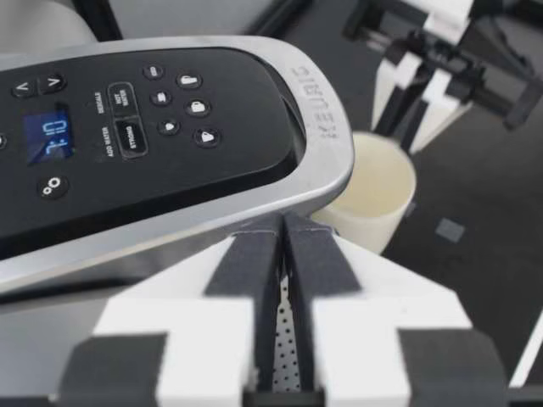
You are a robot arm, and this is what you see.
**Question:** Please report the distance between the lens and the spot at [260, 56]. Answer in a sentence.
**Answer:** In camera coordinates, the spot at [260, 56] has a depth of 24.9cm.

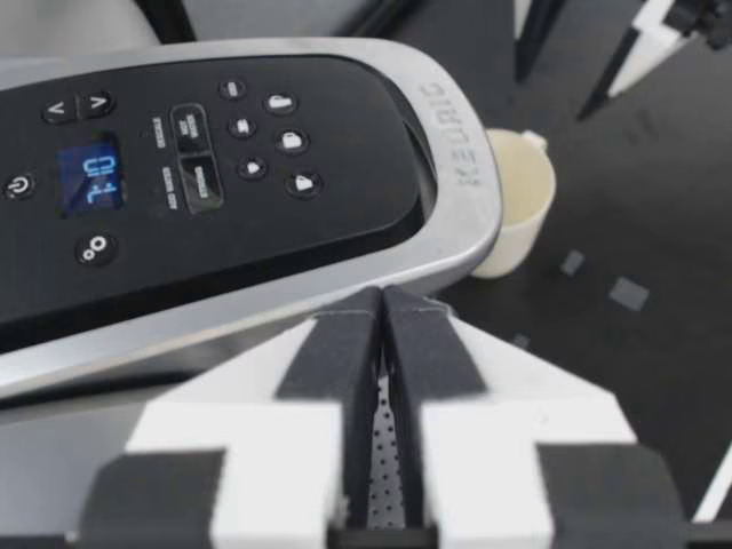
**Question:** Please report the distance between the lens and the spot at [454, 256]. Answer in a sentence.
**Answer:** In camera coordinates, the spot at [454, 256] has a depth of 21.4cm.

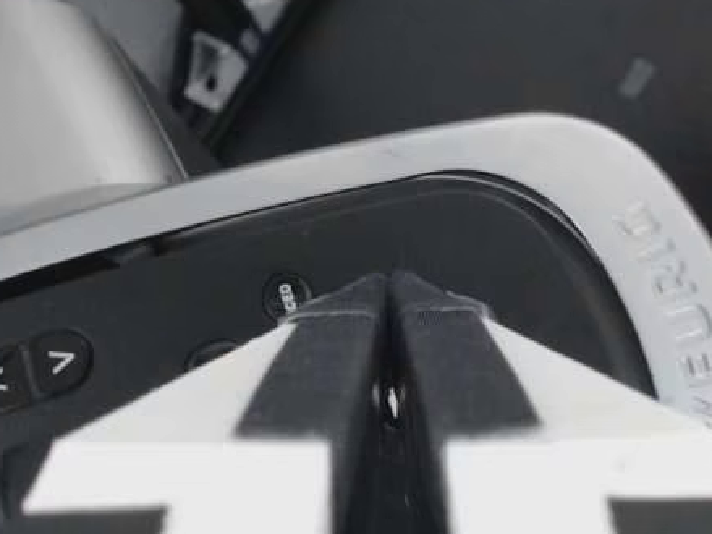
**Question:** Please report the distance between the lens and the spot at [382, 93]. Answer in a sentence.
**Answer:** In camera coordinates, the spot at [382, 93] has a depth of 50.7cm.

